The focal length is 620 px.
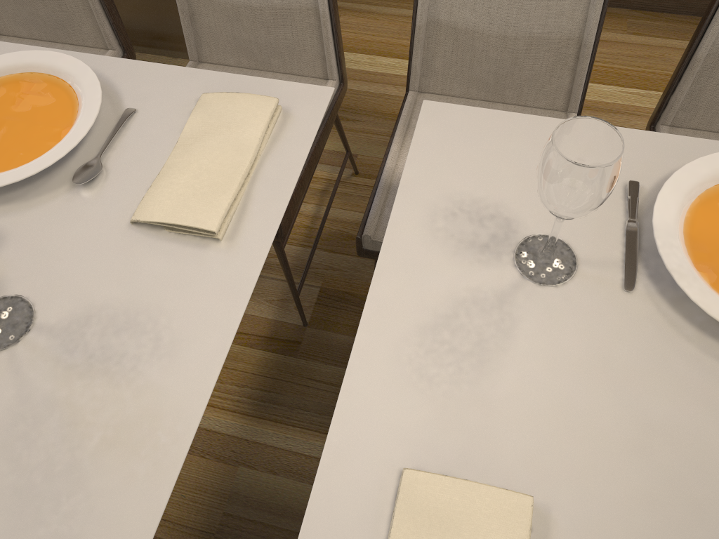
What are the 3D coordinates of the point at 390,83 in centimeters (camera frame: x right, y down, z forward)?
(11, -56, 216)

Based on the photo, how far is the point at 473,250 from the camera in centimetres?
85

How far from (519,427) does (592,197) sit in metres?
0.27

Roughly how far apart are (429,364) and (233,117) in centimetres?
51

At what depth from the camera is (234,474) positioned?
144cm

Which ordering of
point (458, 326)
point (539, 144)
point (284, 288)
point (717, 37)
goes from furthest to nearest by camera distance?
point (284, 288), point (717, 37), point (539, 144), point (458, 326)

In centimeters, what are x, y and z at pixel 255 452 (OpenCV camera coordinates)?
(-25, 49, 147)

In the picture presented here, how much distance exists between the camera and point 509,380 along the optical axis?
74 centimetres

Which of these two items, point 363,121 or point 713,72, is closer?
point 713,72

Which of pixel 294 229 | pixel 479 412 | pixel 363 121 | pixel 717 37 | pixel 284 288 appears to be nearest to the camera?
pixel 479 412

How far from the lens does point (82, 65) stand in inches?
42.0

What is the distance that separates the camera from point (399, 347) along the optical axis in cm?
78

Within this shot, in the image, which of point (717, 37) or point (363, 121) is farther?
point (363, 121)

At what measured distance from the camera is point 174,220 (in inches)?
34.6

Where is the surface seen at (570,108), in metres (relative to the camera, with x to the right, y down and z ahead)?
(0.47, -0.30, 1.39)

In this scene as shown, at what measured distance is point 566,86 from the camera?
1362mm

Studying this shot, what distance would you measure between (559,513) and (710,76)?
3.28 ft

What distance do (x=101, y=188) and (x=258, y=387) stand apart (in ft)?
2.52

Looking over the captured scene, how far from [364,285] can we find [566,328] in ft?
3.16

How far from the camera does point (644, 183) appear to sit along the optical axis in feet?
2.96

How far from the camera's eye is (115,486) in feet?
2.29

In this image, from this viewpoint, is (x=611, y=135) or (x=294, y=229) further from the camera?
(x=294, y=229)

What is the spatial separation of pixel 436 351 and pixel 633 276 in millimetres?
281
